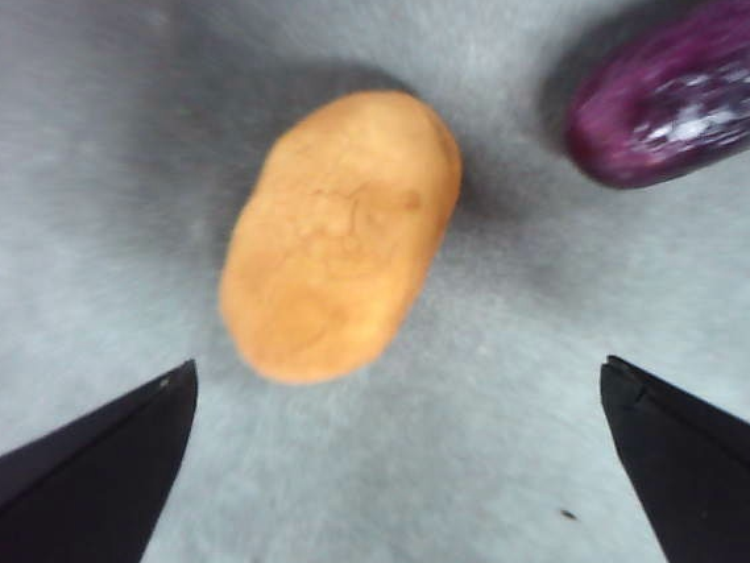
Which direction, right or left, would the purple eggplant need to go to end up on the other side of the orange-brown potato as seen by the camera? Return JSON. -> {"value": "left"}
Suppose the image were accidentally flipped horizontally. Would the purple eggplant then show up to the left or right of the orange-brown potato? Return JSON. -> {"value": "left"}
